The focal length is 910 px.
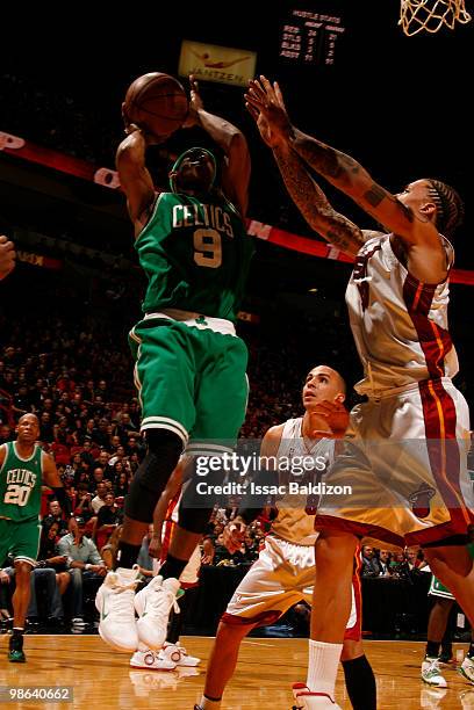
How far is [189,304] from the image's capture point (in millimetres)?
4184

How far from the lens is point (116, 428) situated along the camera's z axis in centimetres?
1435

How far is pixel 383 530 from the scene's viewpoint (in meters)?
3.52

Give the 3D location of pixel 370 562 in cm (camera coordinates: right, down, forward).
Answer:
(182, 283, 1249)

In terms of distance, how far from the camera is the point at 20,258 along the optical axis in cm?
2014

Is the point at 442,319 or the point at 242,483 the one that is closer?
the point at 442,319

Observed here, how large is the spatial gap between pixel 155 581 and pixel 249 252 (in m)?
1.63

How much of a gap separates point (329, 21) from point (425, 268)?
17433 mm

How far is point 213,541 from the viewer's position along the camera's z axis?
11.4 metres

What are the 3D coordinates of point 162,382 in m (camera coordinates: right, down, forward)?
(-0.32, 0.12, 3.92)

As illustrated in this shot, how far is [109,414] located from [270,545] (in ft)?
35.3

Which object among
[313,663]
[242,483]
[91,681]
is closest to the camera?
[313,663]

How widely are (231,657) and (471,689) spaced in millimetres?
3744

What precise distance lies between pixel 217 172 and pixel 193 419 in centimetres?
152

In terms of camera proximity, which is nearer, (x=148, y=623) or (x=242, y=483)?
(x=148, y=623)

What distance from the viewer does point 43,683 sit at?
228 inches

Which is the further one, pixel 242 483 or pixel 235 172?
pixel 242 483

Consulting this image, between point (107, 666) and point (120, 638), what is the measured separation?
379cm

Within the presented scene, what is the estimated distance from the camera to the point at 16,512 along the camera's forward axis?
7.84 metres

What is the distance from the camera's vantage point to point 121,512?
11.2 m

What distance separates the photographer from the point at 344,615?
3.39 metres

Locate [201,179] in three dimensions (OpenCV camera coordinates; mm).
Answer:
(-172, -856, 4445)

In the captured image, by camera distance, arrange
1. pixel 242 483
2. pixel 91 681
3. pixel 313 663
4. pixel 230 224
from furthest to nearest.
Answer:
pixel 242 483, pixel 91 681, pixel 230 224, pixel 313 663
